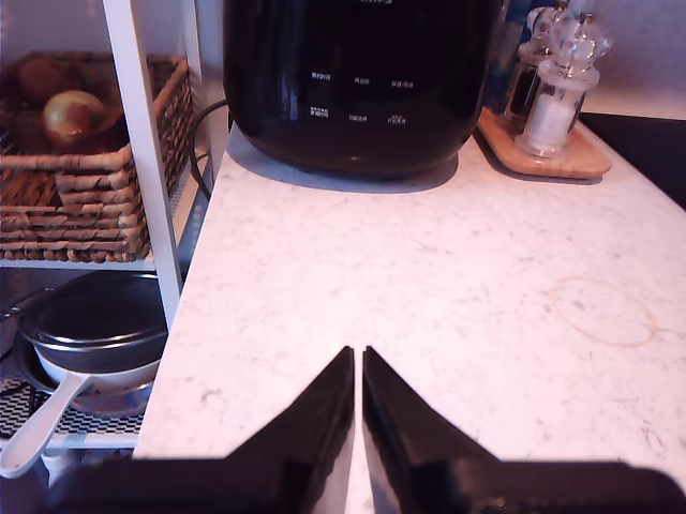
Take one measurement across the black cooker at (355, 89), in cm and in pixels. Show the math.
Actual span ≈ 21.6 cm
Edge pixels: (225, 89), (482, 89)
Span in pixels = 482 - 225 = 257 px
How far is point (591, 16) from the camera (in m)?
0.461
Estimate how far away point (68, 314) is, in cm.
63.0
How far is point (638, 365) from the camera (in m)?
0.300
